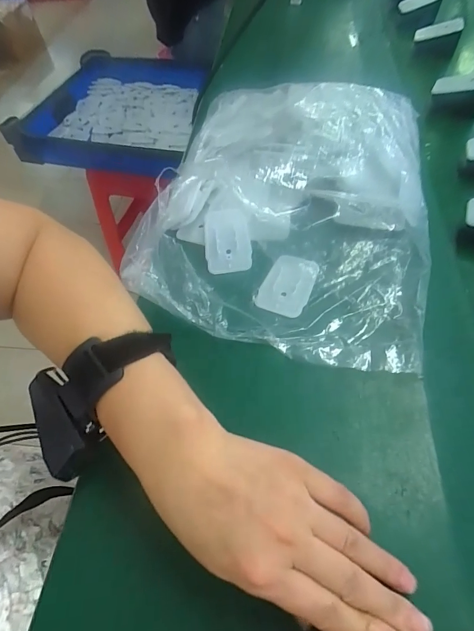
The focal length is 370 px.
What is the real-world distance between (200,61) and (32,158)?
23.52 inches

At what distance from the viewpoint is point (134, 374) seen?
0.726 feet

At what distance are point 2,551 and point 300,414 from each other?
230mm

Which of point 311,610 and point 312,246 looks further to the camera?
point 312,246

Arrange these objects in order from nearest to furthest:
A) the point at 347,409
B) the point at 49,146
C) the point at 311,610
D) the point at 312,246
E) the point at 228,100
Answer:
the point at 311,610, the point at 347,409, the point at 312,246, the point at 228,100, the point at 49,146

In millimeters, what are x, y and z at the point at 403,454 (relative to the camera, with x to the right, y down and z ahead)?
(115, 95, 252)

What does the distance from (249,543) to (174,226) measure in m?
0.304

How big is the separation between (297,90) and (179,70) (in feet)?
2.423

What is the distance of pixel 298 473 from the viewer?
0.198m

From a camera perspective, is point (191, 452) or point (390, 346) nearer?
point (191, 452)

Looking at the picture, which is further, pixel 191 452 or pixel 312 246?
pixel 312 246

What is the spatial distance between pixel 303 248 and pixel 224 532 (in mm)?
263

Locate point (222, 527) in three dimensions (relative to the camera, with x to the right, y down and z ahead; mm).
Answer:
(-7, 105, 182)

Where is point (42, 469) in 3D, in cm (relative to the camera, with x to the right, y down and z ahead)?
(-18.8, 14.9, 35.3)

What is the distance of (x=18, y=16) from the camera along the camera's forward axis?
1.874 metres

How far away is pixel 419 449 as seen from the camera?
252mm

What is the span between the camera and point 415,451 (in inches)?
9.91

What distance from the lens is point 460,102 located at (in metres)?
0.463

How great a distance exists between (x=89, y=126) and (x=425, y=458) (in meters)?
1.052

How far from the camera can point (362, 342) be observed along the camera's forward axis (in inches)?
11.78

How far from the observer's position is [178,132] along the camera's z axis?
0.902 meters

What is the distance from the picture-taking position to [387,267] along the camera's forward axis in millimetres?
335

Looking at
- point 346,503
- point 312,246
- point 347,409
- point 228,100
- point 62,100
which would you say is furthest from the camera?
point 62,100
